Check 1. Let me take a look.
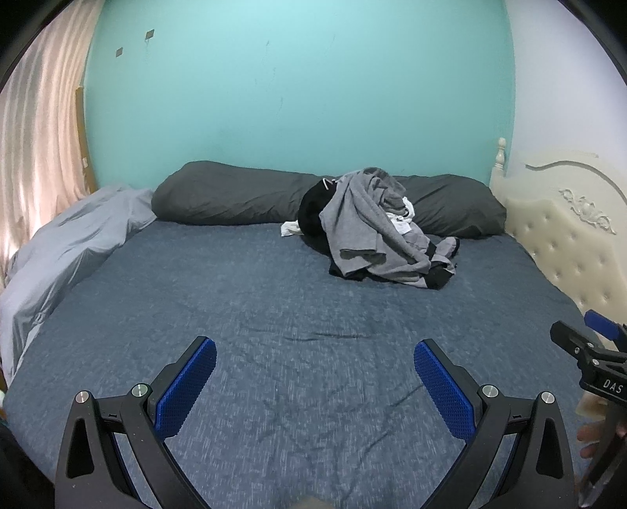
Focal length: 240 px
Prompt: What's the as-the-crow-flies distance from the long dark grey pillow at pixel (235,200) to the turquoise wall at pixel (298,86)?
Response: about 26.1 inches

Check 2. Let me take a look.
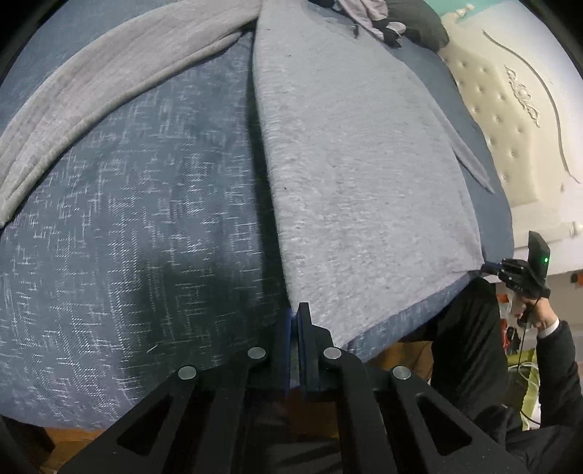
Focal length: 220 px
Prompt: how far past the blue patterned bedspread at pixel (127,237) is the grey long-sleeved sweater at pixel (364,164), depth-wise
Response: about 4.5 inches

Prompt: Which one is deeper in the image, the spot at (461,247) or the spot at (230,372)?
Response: the spot at (461,247)

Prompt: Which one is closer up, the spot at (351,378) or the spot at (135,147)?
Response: the spot at (351,378)

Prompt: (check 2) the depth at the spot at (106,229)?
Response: about 4.2 inches

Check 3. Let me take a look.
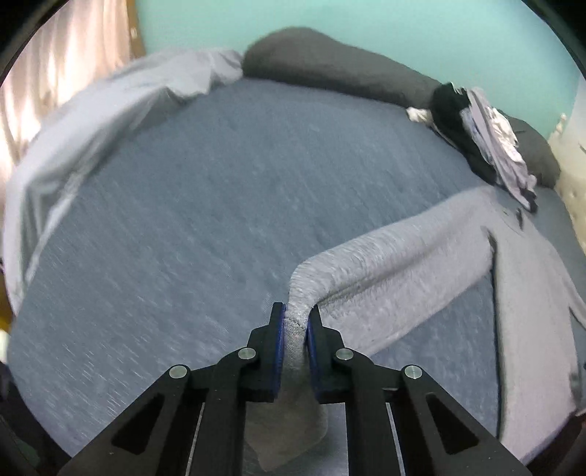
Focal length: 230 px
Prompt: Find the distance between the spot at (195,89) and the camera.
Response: about 20.7 inches

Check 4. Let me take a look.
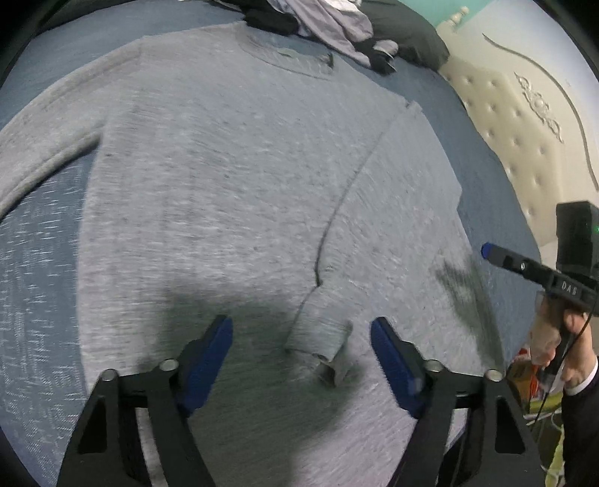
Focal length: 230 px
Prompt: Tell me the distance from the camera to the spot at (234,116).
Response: about 6.6 inches

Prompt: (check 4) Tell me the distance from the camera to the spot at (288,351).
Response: about 5.4 inches

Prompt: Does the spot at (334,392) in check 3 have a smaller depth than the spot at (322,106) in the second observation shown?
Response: yep

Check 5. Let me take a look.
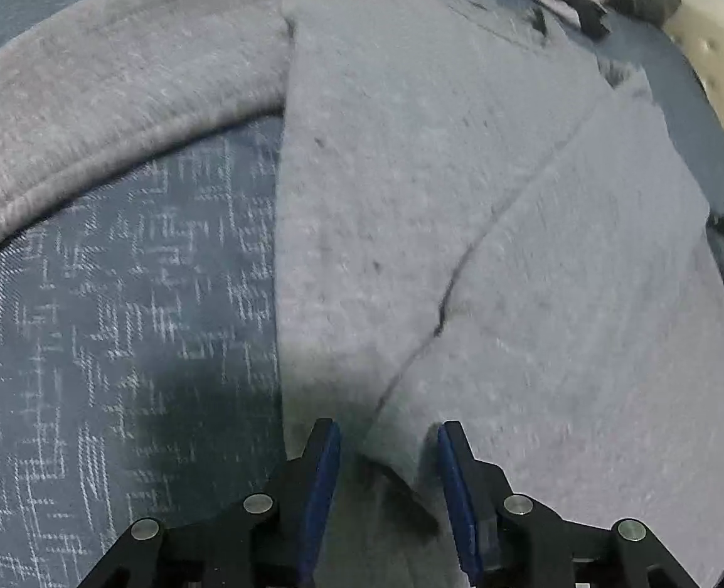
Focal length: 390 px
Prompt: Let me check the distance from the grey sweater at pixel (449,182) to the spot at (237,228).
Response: about 3.7 inches

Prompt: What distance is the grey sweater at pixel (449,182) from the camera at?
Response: about 6.6 inches

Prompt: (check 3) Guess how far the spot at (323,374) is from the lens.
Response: about 3.0 inches

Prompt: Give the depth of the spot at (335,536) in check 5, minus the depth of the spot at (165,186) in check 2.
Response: -1.0 inches

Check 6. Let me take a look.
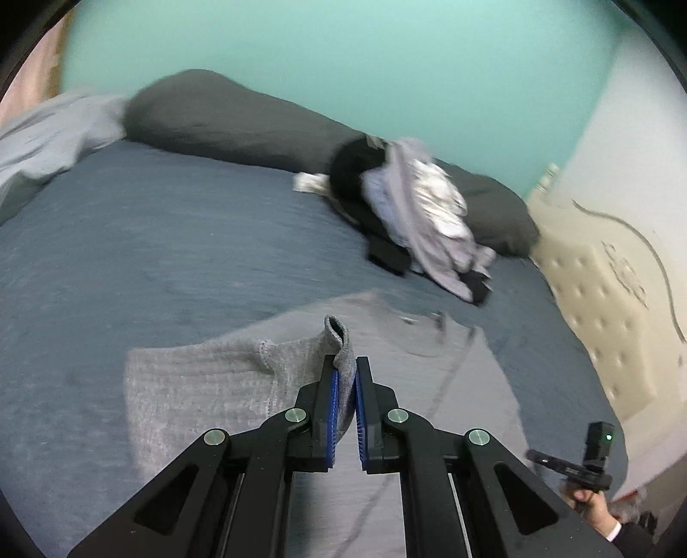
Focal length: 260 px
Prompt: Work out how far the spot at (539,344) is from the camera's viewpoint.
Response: about 27.4 inches

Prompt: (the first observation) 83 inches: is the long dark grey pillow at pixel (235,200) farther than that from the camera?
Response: nope

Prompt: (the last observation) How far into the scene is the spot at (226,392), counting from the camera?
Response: about 10.0 inches

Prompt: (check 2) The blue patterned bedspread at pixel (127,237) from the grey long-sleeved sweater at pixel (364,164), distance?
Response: about 9.3 inches

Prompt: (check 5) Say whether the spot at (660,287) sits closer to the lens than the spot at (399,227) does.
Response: nope

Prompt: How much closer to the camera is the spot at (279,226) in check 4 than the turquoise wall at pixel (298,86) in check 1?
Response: 31.0 inches

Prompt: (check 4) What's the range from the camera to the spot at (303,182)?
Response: about 7.2 inches

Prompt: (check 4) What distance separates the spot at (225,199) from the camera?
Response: about 5.7 inches

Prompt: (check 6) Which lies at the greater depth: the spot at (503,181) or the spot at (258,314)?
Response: the spot at (503,181)

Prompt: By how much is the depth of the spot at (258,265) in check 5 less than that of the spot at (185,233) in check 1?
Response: 30.1 inches

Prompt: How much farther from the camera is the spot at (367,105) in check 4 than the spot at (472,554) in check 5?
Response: 8.8 inches

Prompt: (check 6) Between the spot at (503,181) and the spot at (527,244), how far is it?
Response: about 16.5 inches

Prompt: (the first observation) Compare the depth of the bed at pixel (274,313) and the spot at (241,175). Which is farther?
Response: the spot at (241,175)

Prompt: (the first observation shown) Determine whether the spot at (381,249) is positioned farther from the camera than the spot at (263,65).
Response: nope

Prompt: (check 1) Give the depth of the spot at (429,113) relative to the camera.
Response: about 39.0 inches

